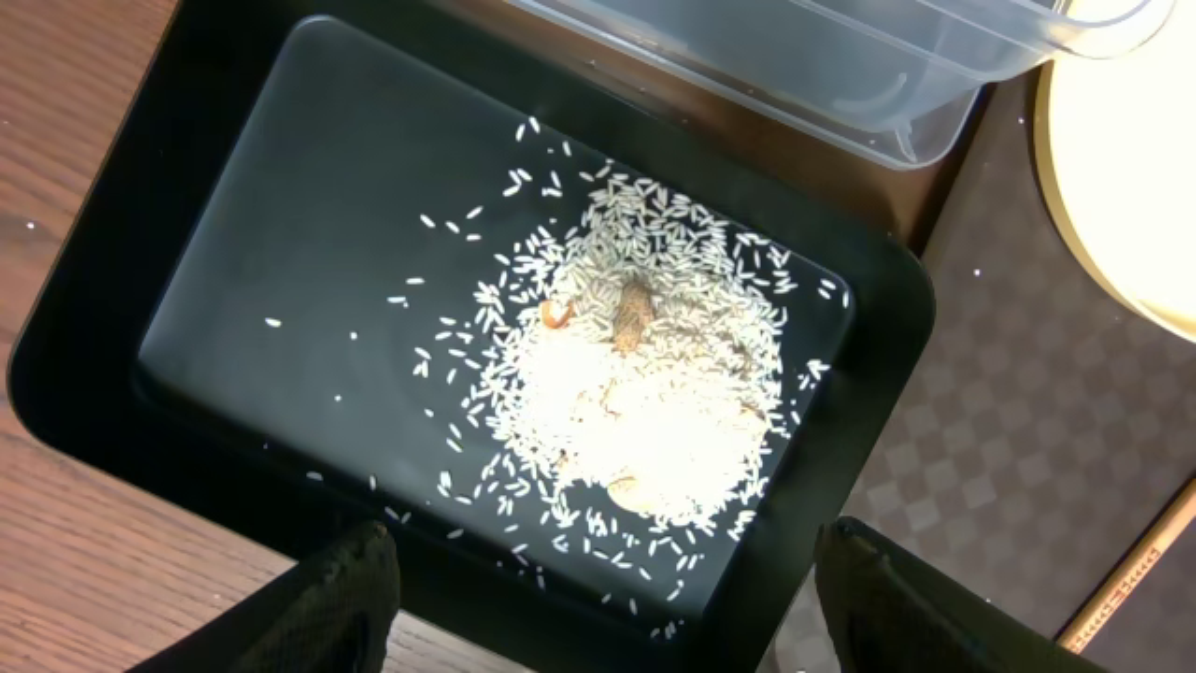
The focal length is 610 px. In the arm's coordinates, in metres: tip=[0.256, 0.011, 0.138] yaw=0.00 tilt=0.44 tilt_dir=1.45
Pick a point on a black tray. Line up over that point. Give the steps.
Black tray: at (227, 281)
Spot straight below the gripper: (578, 416)
Error right in the picture ~ -0.138 m
Error up in the picture ~ 0.051 m
Picture right, in the arm's axes = (cos(yaw), sin(yaw)) = (cos(0.00), sin(0.00)) = (1.000, 0.000)
Picture up, in the arm's axes = (-sin(yaw), cos(yaw)) = (0.000, 1.000)
Move = error right * picture right + error up * picture up = -0.138 * (1.000, 0.000) + 0.051 * (0.000, 1.000) = (-0.138, 0.051) m
New position = tip + move = (0.256, 0.011) + (-0.138, 0.051) = (0.118, 0.062) m
Length of the move = sqrt((-0.138)**2 + 0.051**2) = 0.147 m
Lined up before the move (within 0.02 m)? 0.147 >= 0.02, so no
